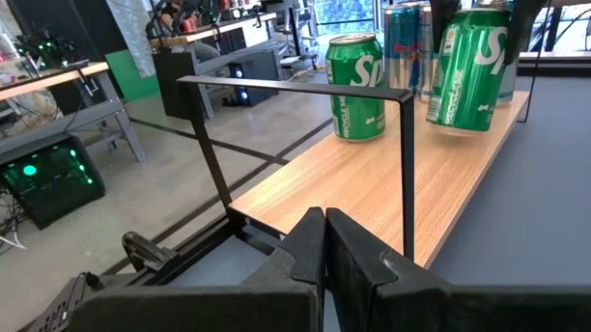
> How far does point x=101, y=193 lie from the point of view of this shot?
Depth: 232.8cm.
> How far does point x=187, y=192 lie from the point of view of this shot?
Depth: 206.3cm.
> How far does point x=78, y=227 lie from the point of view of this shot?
Depth: 197.1cm.
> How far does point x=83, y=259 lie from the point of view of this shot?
Depth: 168.8cm.
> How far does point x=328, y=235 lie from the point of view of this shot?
Depth: 8.9cm.
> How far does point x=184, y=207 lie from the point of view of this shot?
Depth: 190.5cm.
